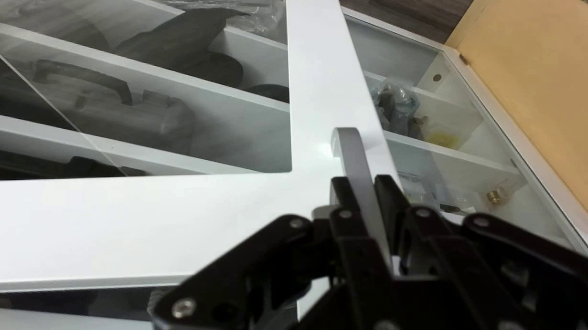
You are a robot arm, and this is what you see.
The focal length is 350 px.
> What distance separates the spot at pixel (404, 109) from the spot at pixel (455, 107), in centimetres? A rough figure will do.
about 17 cm
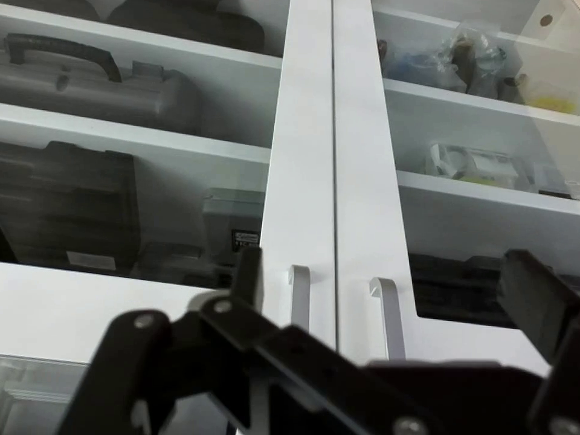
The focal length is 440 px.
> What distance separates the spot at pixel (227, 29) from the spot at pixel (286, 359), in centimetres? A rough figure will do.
about 80 cm
